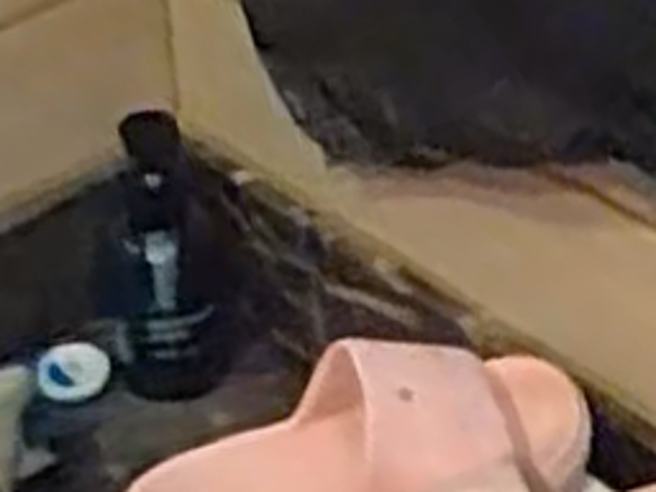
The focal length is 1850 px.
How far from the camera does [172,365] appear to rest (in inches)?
42.69

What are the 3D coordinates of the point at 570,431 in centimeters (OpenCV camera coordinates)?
(10.8, 8.3, 82.5)

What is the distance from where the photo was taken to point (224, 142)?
104.7 centimetres

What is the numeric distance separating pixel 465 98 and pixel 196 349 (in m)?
0.339

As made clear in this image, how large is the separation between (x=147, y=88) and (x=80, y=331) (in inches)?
5.83

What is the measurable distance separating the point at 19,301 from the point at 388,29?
0.336 m

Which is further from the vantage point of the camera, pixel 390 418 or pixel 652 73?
pixel 390 418

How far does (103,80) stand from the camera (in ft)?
3.377

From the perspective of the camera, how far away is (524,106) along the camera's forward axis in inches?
30.53

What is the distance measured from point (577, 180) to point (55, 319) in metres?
0.378

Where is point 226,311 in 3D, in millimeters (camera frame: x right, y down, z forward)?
(-58, 38, 1073)

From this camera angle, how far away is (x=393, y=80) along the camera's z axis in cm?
82.0

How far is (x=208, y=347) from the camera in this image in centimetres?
107.8

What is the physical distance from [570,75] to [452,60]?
64mm

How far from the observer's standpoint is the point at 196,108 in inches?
40.91

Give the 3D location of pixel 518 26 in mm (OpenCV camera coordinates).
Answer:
(79, -91, 761)

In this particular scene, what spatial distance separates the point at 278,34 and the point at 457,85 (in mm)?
114

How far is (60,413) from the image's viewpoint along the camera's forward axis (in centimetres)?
105.9

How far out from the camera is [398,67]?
816mm
